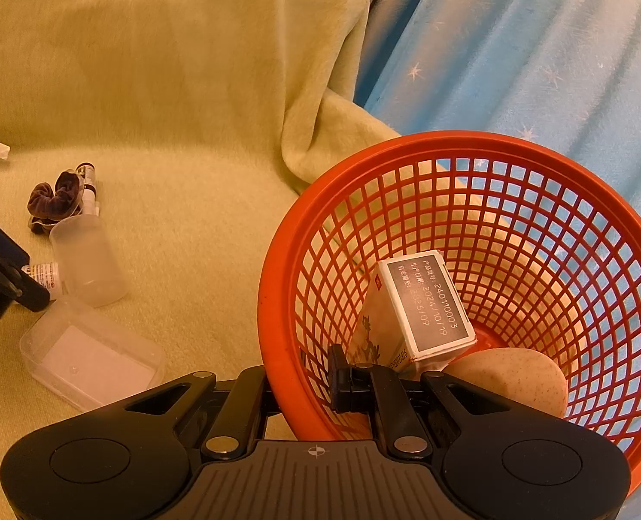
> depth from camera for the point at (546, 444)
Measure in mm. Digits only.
46
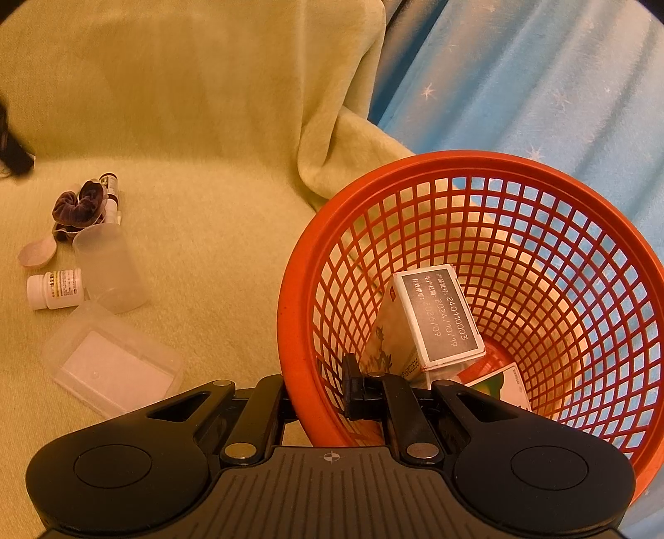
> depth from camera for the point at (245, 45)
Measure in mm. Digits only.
285
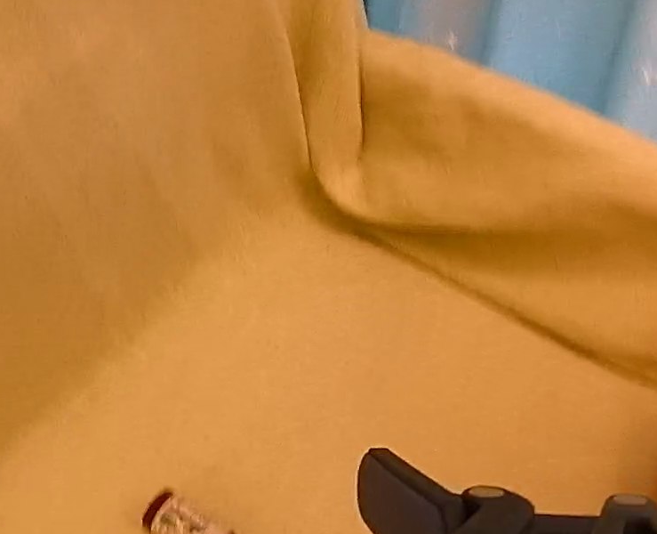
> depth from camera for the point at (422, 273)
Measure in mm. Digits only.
549
